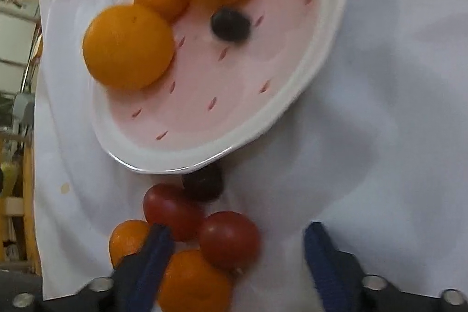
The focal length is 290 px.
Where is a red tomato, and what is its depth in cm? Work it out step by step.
Position in the image: (230, 240)
Edge pixels: (199, 241), (261, 241)
Apparent span = 261 - 199 = 62 px
Real span ≈ 3.1 cm
Depth = focal length * real span / apparent span = 290 * 3.1 / 62 = 14.5 cm
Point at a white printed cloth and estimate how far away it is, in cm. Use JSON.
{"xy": [453, 140], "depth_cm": 8.9}
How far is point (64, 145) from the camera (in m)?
0.22
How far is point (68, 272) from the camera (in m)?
0.21
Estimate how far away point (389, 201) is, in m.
0.10
